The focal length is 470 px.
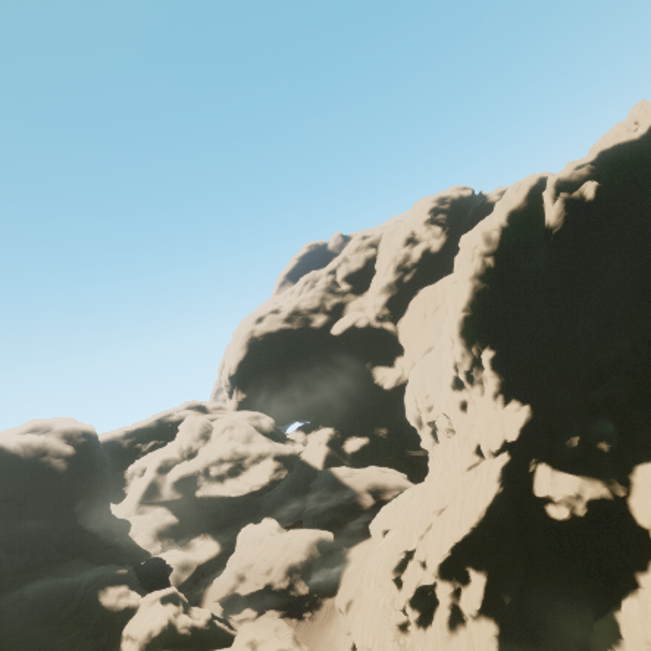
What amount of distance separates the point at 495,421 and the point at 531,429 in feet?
10.9

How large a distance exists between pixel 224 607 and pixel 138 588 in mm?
14756

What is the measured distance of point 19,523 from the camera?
194 feet

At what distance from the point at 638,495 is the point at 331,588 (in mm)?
44144

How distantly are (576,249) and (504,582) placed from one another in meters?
26.4

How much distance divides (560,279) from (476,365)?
10532 millimetres

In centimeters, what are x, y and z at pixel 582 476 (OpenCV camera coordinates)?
(1967, 1174, 3633)

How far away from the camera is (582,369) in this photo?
43062 mm

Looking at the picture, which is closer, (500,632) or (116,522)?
(500,632)

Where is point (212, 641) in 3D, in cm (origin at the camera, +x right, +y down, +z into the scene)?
(-1274, 3552, 5083)

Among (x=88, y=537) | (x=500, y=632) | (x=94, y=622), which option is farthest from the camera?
(x=88, y=537)

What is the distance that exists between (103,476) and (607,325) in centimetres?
7245

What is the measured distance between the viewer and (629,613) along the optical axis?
3042 cm

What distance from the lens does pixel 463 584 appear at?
123 ft

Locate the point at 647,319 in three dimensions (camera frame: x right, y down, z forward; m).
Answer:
(27.76, -0.36, 41.72)

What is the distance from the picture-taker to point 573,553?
1410 inches

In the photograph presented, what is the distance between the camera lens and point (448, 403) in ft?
175

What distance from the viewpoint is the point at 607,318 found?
41.4 m

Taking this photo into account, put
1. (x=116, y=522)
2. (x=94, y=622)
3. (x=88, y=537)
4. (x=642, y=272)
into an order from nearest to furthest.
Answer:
(x=642, y=272)
(x=94, y=622)
(x=88, y=537)
(x=116, y=522)

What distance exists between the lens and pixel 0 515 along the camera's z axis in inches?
2354

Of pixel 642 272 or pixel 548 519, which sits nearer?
pixel 548 519

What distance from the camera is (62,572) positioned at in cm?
5675
